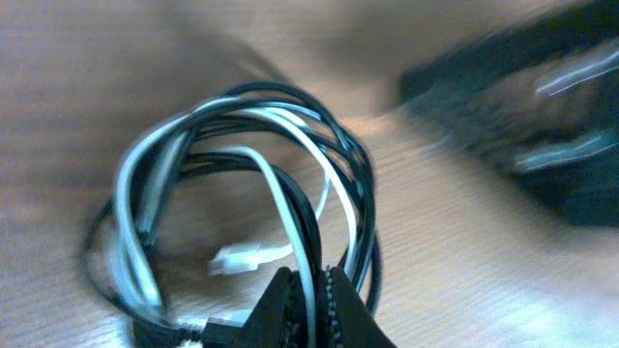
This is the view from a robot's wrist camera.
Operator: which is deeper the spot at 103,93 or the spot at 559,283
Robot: the spot at 559,283
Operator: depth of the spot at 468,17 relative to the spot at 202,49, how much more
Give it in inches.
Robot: about 3.6 in
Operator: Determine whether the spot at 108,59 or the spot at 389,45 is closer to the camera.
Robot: the spot at 108,59
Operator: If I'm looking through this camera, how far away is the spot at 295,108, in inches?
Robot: about 7.5 in
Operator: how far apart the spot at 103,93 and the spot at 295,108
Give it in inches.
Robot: about 4.0 in
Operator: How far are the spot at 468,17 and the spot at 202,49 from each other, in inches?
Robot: about 9.0 in
